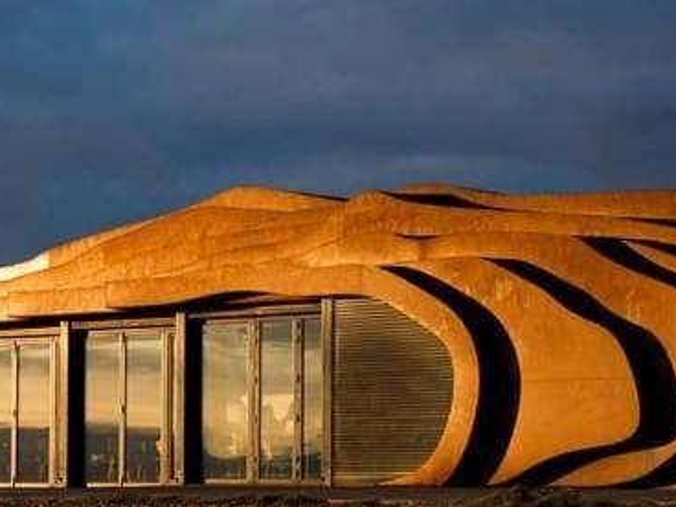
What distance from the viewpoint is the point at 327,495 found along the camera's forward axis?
3360 centimetres

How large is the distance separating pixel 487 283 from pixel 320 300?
15.0 ft

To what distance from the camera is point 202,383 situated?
44942mm

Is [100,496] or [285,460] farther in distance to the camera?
[285,460]

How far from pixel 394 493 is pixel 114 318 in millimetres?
13558

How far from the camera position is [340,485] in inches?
1610

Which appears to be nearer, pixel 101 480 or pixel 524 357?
pixel 524 357

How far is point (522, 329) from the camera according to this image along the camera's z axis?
128 ft

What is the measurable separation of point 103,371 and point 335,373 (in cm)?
781

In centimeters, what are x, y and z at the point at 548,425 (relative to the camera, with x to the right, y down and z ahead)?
(434, 359, 3837)

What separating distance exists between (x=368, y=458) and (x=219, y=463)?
196 inches

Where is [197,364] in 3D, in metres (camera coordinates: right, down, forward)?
(-3.49, 2.77, 44.93)

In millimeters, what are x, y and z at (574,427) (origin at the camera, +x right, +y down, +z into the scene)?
(4837, 3600, 38182)

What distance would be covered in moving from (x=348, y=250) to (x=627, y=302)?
6523mm

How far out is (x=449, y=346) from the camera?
39.5 m

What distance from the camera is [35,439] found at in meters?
47.8

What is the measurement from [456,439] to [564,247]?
16.0 feet

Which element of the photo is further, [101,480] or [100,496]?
[101,480]

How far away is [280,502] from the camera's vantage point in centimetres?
2899

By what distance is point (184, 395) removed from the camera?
146ft

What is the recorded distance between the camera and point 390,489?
121ft
